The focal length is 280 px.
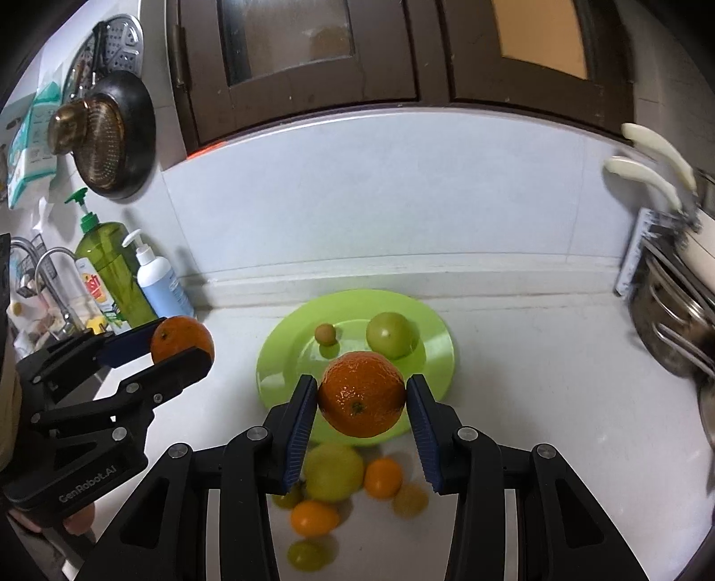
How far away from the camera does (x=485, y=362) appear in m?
0.28

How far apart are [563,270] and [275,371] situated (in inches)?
16.21

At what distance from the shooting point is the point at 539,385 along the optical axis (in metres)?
0.24

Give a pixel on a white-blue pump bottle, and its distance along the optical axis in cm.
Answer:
(161, 282), 31.4 cm

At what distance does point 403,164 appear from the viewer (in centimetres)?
28.1

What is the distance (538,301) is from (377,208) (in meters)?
0.26

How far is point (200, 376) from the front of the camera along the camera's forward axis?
0.405 ft

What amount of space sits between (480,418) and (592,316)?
25.7cm

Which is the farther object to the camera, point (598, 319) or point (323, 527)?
point (598, 319)

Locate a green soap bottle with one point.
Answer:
(114, 268)

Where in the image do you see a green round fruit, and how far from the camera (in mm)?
(389, 335), 277 mm

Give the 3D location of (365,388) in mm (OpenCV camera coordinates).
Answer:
(2, 33, 110)

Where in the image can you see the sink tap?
[41, 270]

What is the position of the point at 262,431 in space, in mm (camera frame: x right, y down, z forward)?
(-31, 39, 77)

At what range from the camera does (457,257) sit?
34.9 cm

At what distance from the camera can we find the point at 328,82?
0.27m

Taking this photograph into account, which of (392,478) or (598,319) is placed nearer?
(392,478)

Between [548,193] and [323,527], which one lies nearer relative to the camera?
[323,527]

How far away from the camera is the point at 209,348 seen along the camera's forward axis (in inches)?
5.34

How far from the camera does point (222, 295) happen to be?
0.41 m

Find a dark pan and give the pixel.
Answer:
(138, 134)

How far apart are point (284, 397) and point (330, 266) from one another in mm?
190

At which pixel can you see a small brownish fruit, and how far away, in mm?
(325, 334), 316 mm
